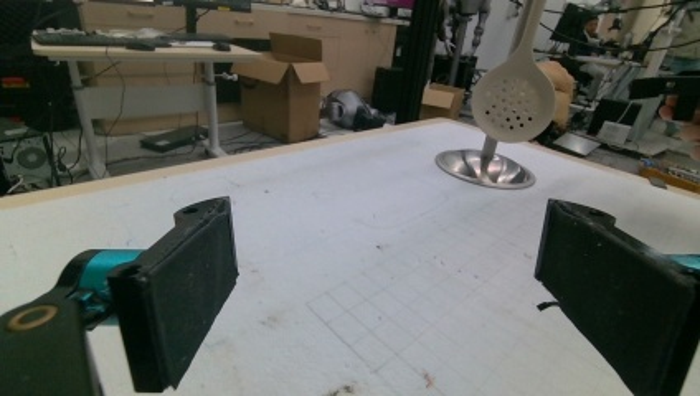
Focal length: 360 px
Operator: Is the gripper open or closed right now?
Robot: Open
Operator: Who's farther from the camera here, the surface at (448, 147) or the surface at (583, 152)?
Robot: surface at (583, 152)
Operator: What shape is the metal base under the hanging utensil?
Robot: Round, like a shallow dish
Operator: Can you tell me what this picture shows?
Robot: A robot gripper's two black jaws are spread over a white tabletop with a beige slotted spoon hanging on a metal stand, in a cluttered lab with cardboard boxes behind.
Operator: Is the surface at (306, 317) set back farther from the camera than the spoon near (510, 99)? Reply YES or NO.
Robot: NO.
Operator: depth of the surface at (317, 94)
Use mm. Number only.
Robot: 2366
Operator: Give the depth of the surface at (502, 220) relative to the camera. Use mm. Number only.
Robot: 411
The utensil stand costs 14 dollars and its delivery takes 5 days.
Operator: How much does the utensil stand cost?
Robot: 14 dollars
